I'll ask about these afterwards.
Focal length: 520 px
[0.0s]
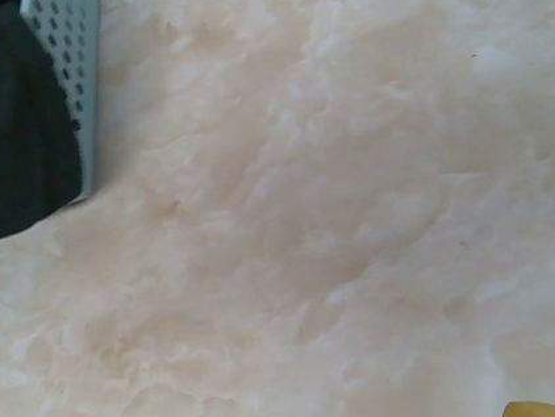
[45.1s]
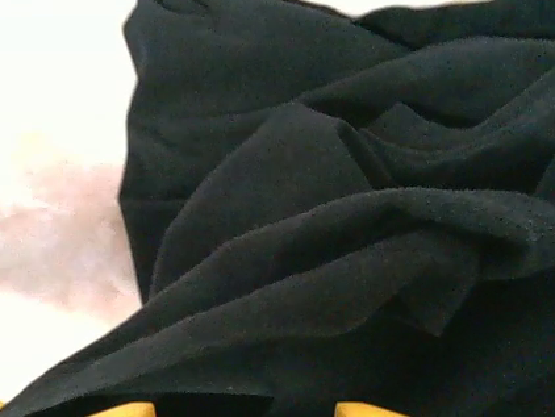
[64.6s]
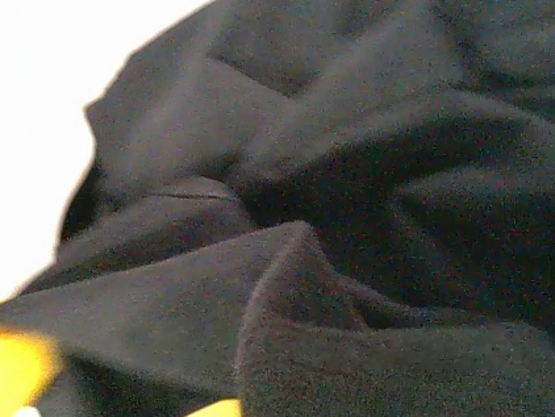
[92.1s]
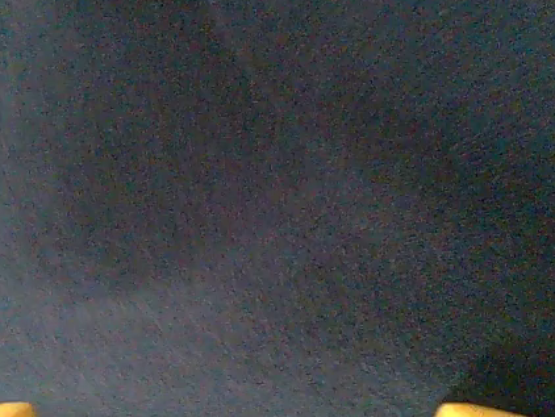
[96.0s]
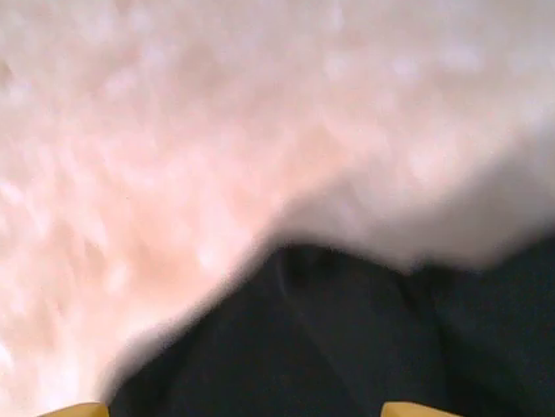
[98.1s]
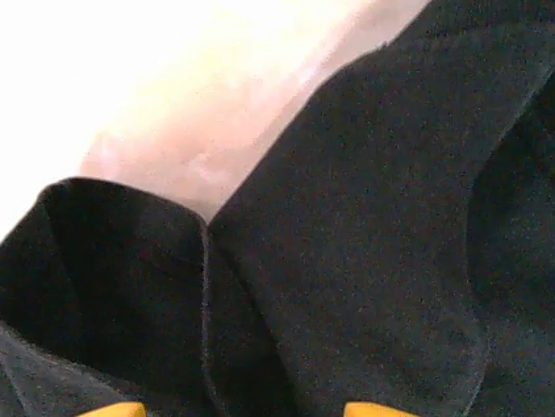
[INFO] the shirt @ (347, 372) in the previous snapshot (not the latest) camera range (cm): 18.6
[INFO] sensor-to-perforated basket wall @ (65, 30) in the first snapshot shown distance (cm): 33.1
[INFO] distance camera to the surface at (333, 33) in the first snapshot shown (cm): 32.6
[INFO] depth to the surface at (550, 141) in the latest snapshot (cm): 15.2
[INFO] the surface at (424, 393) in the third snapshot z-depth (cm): 7.9
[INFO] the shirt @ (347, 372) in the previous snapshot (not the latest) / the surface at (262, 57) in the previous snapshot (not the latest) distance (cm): 13.8
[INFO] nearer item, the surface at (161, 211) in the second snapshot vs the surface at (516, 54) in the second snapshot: surface at (516, 54) in the second snapshot
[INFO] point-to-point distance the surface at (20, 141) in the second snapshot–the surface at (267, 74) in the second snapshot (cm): 16.8
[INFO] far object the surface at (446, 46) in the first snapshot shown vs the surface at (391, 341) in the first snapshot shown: surface at (446, 46) in the first snapshot shown
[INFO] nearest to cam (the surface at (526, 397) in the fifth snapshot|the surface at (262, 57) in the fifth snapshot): surface at (526, 397) in the fifth snapshot
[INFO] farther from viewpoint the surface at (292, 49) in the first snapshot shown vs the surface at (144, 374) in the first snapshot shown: surface at (292, 49) in the first snapshot shown
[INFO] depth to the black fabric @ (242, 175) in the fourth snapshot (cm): 9.8
